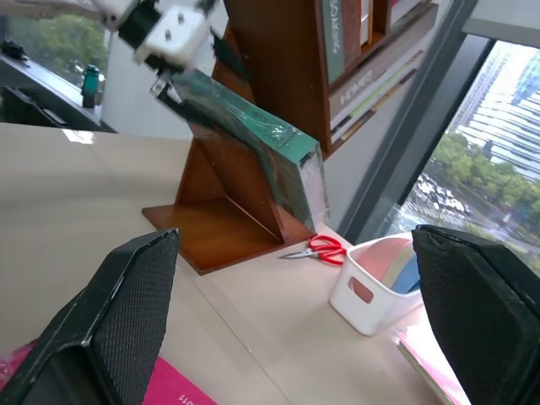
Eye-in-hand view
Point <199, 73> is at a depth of 33.8 centimetres.
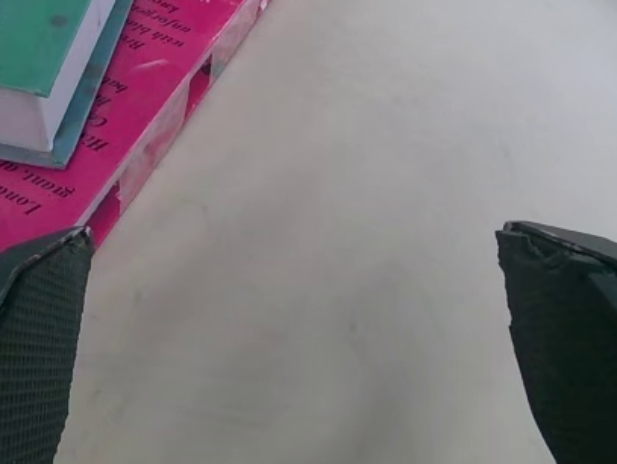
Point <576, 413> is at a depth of 8.1 centimetres.
